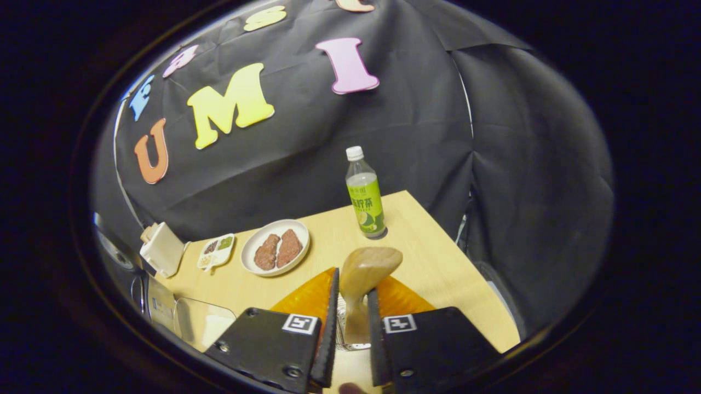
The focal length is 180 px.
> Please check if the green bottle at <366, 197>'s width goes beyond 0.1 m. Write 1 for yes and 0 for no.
0
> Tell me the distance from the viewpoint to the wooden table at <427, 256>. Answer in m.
0.300 m
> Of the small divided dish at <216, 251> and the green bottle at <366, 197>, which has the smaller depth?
the green bottle
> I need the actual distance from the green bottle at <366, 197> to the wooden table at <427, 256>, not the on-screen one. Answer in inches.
7.0 in
